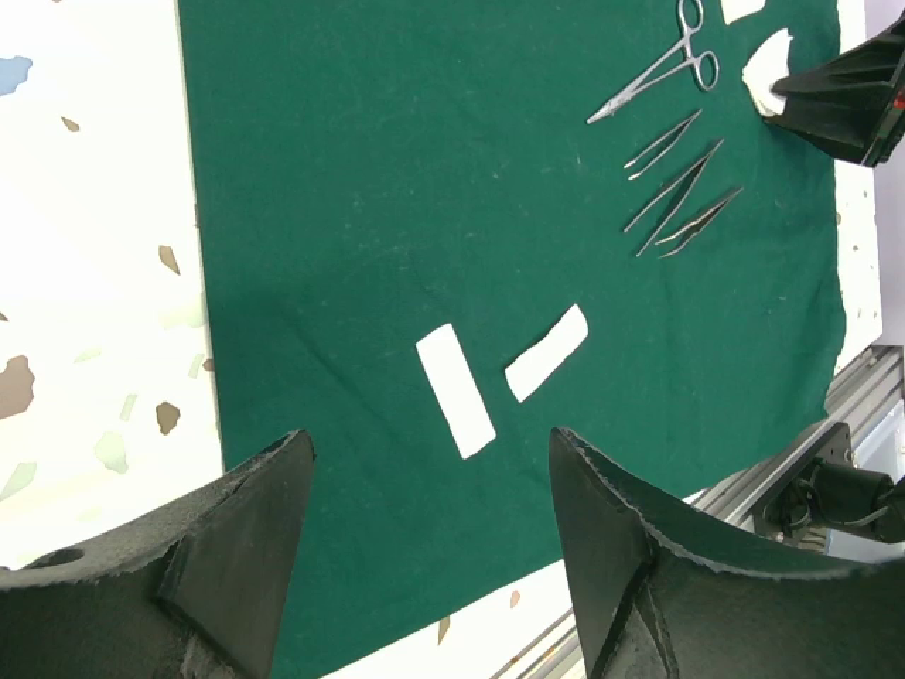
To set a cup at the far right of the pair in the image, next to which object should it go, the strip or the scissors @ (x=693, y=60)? the scissors
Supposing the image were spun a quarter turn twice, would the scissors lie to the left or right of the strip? left
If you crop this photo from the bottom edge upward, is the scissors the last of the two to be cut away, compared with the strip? yes
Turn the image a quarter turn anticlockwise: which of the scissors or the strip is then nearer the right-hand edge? the strip
